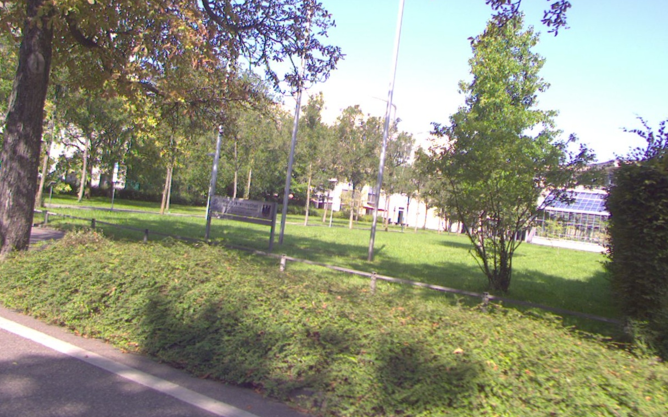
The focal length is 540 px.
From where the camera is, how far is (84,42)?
36.1 ft

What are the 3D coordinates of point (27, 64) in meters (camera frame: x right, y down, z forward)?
(-4.91, -2.22, 8.69)

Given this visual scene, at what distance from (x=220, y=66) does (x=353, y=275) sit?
563 cm

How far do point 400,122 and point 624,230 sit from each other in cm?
3703

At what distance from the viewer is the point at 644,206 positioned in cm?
848

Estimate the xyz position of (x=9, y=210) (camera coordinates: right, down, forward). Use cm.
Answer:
(-521, 3, 868)

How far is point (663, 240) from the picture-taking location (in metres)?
8.67

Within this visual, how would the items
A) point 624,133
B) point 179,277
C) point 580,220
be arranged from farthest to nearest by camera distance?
point 580,220, point 624,133, point 179,277

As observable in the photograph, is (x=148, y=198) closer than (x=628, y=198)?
No

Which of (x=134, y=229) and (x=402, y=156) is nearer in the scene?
(x=134, y=229)

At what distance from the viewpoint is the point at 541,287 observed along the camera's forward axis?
47.6 feet

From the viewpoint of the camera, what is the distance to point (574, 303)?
39.5 ft

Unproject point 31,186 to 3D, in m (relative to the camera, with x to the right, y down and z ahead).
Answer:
(-5.02, -0.35, 8.96)

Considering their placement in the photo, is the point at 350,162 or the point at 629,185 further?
the point at 350,162

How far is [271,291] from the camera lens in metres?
5.65

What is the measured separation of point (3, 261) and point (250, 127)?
29.7 metres

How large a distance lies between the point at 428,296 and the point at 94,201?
28859 millimetres

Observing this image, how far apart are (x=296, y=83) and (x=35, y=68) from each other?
16.4ft

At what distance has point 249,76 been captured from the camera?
12299 mm

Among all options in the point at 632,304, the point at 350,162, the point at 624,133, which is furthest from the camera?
the point at 350,162

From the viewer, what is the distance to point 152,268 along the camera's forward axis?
21.2ft

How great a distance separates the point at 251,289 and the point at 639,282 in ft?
19.8

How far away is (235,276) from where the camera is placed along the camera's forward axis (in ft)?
20.3
